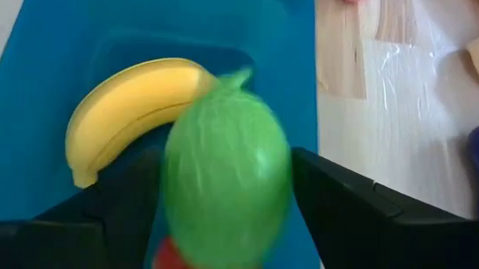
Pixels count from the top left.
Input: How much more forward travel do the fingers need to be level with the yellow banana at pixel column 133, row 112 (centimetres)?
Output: roughly 3.7cm
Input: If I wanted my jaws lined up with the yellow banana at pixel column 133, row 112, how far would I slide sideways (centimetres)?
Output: left by 4.7cm
